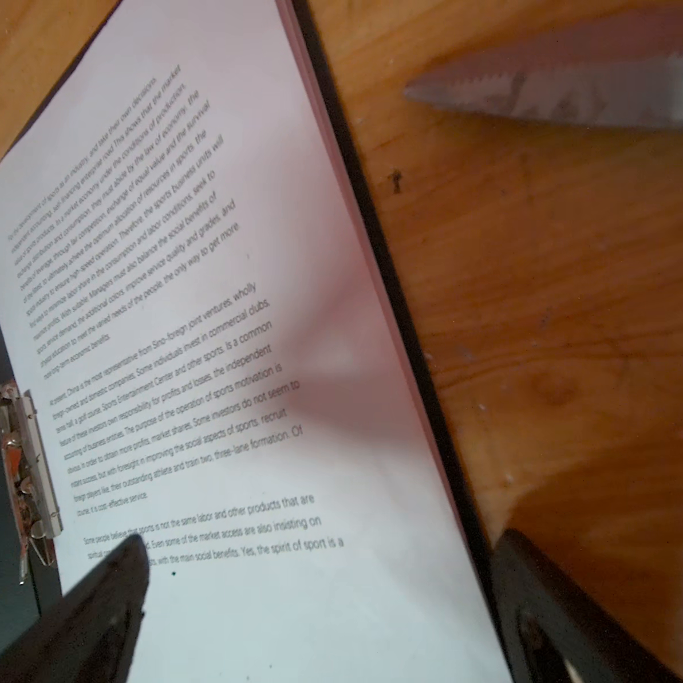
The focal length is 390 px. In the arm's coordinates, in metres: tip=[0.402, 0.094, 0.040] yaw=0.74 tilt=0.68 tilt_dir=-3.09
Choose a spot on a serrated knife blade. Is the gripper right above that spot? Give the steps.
Serrated knife blade: at (617, 90)
Where the gripper would land: (363, 508)
Offset right in the image ~ 0.058 m
Offset up in the image ~ 0.096 m
Image right, in the arm's axes = (cos(yaw), sin(yaw)) = (cos(0.74), sin(0.74)) = (0.738, 0.674)
Image up, in the arm's axes = (-sin(yaw), cos(yaw)) = (-0.674, 0.738)
Move = offset right * image right + offset up * image up = 0.058 * (0.738, 0.674) + 0.096 * (-0.674, 0.738) = (-0.022, 0.110) m
New position = tip + move = (0.402, 0.094) + (-0.022, 0.110) = (0.380, 0.204) m
Length of the move = sqrt((-0.022)**2 + 0.110**2) = 0.112 m
Lined up (within 0.02 m)? 0.112 >= 0.02, so no
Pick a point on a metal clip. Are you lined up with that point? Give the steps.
Metal clip: at (26, 464)
Where the gripper would land: (363, 508)
Offset right in the image ~ -0.203 m
Offset up in the image ~ -0.025 m (as if seen from straight overhead; perspective puts the point's pixel above the landing spot)
Image right, in the arm's axes = (cos(yaw), sin(yaw)) = (cos(0.74), sin(0.74)) = (0.738, 0.674)
Image up, in the arm's axes = (-sin(yaw), cos(yaw)) = (-0.674, 0.738)
Move = offset right * image right + offset up * image up = -0.203 * (0.738, 0.674) + (-0.025) * (-0.674, 0.738) = (-0.133, -0.155) m
New position = tip + move = (0.402, 0.094) + (-0.133, -0.155) = (0.269, -0.061) m
Length of the move = sqrt((-0.133)**2 + (-0.155)**2) = 0.204 m
Lined up (within 0.02 m)? 0.204 >= 0.02, so no
